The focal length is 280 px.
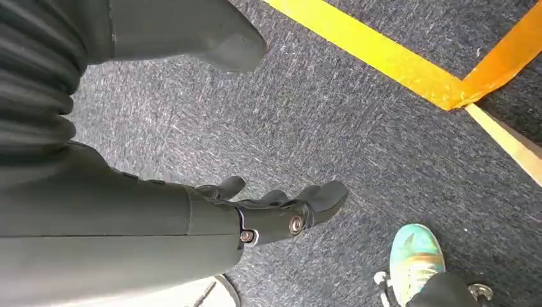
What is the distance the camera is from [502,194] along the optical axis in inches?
19.03

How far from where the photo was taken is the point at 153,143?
30.15 inches

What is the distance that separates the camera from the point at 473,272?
0.551m

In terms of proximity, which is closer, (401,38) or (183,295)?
(401,38)

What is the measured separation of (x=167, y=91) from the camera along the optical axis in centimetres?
68.4

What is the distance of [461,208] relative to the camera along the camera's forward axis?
51.8 centimetres

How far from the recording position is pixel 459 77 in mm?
451

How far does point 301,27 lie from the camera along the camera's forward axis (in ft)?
1.701

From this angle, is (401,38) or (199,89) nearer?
(401,38)

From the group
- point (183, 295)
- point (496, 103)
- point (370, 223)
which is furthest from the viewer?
point (183, 295)

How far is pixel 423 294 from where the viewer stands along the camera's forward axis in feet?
1.379

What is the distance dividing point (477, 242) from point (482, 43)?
1.195ft

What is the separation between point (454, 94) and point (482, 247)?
0.305 meters

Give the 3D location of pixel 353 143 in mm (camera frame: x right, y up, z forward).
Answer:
(164, 24, 558)

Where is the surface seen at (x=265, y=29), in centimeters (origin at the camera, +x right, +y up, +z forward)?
(-1.3, 24.8, 54.5)

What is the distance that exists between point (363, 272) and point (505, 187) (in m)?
0.342

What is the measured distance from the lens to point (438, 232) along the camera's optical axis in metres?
0.549

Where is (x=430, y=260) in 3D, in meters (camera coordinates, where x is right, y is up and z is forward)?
(0.294, -0.195, 0.508)

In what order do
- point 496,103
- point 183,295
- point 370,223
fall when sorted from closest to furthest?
point 496,103, point 370,223, point 183,295

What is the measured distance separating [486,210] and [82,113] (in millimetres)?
1032

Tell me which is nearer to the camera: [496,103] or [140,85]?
[496,103]

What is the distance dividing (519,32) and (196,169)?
2.282 ft

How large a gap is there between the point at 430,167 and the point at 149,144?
691mm
